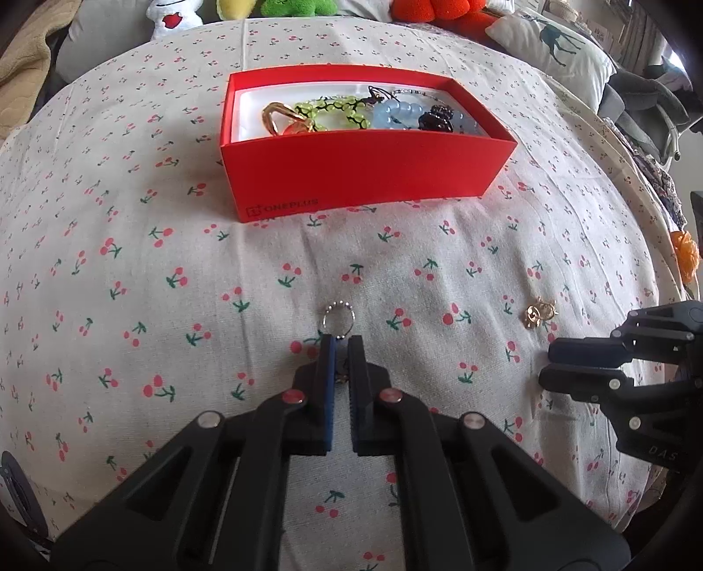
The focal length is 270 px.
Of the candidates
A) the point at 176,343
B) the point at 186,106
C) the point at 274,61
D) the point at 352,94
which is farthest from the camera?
the point at 274,61

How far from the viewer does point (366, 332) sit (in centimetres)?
12.4

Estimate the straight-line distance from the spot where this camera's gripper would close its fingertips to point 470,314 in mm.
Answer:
72

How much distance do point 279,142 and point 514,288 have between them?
0.508ft

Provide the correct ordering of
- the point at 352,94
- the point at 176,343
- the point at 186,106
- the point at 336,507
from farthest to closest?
the point at 186,106, the point at 352,94, the point at 176,343, the point at 336,507

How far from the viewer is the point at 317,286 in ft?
0.435

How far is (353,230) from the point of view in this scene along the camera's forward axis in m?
0.149

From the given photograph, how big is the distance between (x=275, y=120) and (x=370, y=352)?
140 millimetres

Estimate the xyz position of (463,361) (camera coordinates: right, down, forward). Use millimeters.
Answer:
(61, 41, 118)

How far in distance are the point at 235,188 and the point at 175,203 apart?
51 mm

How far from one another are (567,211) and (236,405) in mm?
298

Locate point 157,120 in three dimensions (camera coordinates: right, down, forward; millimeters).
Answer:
(-168, -145, 176)

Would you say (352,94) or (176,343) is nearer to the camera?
(176,343)

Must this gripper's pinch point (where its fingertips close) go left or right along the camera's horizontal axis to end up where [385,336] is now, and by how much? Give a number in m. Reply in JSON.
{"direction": "right", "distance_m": 0.021}

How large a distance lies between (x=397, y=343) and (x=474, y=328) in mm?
44

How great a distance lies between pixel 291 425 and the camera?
0.228 feet

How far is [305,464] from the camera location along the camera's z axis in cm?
9.0

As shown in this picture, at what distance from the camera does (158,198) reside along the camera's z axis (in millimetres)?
138

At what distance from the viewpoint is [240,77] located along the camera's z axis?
0.451 feet

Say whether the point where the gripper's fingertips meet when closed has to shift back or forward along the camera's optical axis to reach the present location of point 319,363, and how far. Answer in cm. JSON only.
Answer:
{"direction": "back", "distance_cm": 3.3}

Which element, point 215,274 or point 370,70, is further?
point 370,70

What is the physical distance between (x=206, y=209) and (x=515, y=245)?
0.200 meters

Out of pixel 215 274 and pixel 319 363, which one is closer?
pixel 319 363

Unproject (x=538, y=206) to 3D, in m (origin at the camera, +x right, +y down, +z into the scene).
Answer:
(0.168, -0.060, 0.179)

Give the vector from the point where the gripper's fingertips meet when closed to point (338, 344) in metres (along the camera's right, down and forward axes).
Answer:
(-0.001, -0.004, -0.010)

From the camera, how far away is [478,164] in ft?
0.484

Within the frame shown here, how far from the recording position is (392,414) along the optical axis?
0.072m
